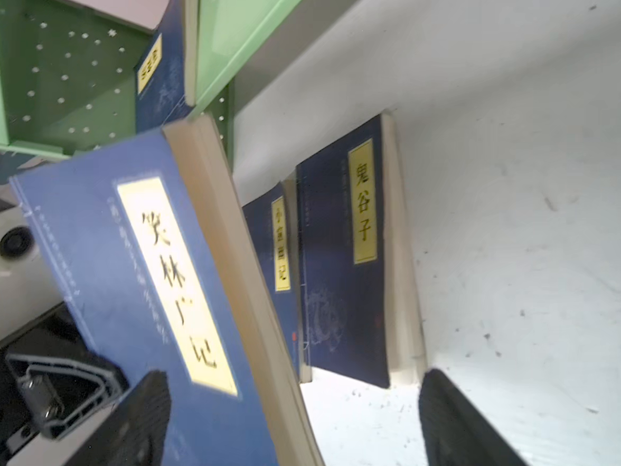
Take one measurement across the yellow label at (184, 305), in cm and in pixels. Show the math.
True size ≈ 9.2 cm
Endpoints: (137, 180), (216, 389)
Size in the image = √((216 − 137)² + (389 − 180)²) = 223 px
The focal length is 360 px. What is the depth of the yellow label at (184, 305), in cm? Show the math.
Distance from the camera = focal length × true size / size in the image = 360 × 9.2 / 223 = 14.9 cm
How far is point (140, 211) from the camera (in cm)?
14.5
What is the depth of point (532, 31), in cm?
21.1
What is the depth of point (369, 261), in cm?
26.0
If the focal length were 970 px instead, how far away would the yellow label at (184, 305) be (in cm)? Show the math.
Distance from the camera = focal length × true size / size in the image = 970 × 9.2 / 223 = 40.0 cm
